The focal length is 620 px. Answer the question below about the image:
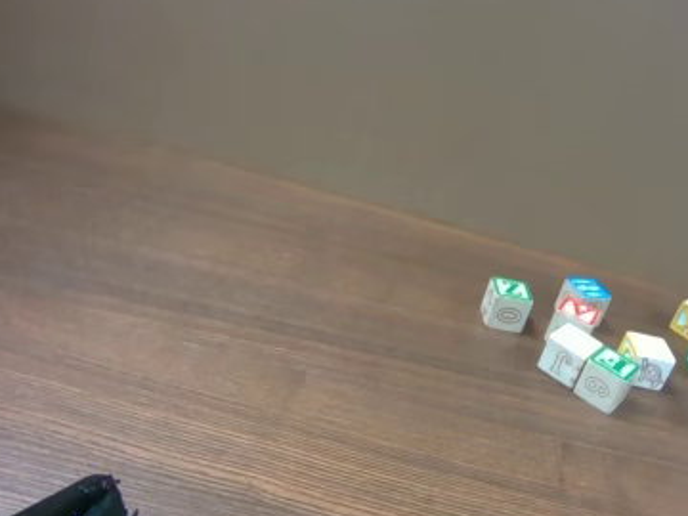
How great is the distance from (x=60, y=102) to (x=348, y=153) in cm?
28.9

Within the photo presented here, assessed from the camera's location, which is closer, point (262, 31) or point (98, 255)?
point (98, 255)

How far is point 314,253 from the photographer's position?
51.3 centimetres

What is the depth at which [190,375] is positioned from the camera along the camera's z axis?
36.4 centimetres

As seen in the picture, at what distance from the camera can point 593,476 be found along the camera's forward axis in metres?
0.339

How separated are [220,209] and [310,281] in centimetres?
12.5

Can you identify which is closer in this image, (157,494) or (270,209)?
(157,494)

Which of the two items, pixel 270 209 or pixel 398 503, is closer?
pixel 398 503

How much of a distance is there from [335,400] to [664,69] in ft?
1.303

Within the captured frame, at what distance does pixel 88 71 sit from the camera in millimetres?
635

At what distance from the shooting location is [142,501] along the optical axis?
0.286 meters

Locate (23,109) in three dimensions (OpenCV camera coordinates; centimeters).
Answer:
(-31.3, -14.5, 66.7)

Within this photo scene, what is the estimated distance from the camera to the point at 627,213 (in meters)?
0.566

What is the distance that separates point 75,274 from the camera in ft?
1.423

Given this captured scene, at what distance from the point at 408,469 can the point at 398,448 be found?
0.052 ft

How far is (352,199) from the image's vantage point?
2.048 feet

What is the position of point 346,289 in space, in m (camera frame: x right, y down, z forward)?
(0.004, 0.024, 0.473)

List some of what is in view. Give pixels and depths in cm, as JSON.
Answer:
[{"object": "plain brown wall", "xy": [484, 75], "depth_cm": 54.6}]
